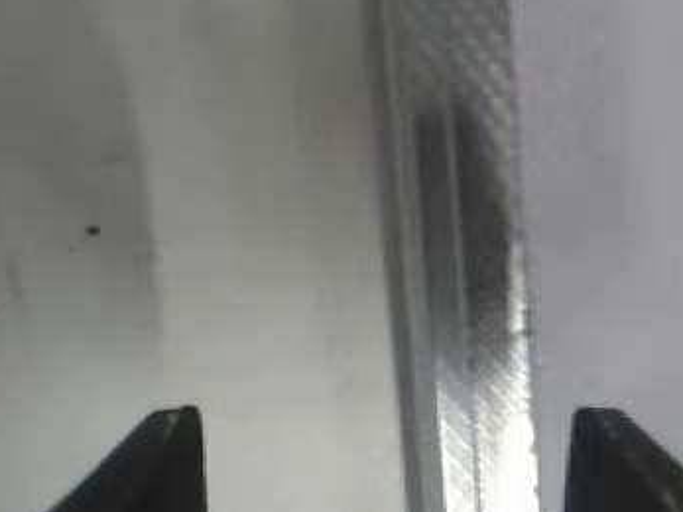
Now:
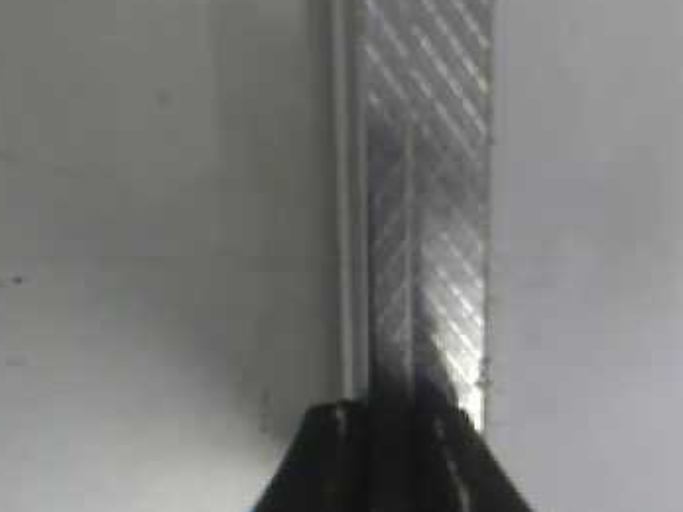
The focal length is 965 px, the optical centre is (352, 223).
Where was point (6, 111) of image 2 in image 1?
[140, 124]
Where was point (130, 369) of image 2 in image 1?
[236, 333]
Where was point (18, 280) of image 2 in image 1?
[148, 260]
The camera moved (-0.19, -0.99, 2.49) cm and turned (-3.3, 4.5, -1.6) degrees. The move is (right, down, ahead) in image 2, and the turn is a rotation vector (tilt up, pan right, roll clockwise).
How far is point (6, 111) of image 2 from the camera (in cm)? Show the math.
Match in image 1: (140, 124)
Lens distortion: small
Corrected for the turn = (140, 124) rotated by (3.3, -4.5, 1.6) degrees = (61, 58)
Shift in x = 61 - 6 = 55 px
Pixels from centre = 61 - 352 = -291 px
Depth = (focal length × move right - pixels from centre × move ahead) / shift = (965 × (-0.19) - (-291) × 2.49) / 55 = (-183.35 - (-724.59)) / 55 = 541.24 / 55 = 9.8 cm
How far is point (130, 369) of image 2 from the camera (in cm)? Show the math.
Match in image 1: (236, 333)
Lens distortion: small
Corrected for the turn = (236, 333) rotated by (3.3, -4.5, 1.6) degrees = (157, 274)
Shift in y = 274 - 369 = -95 px
Pixels from centre = 274 - 223 = 51 px
Depth = (focal length × move down - pixels from centre × move ahead) / shift = (965 × (-0.99) - 51 × 2.49) / (-95) = (-955.35 - 126.99) / (-95) = -1082.34 / (-95) = 11.4 cm
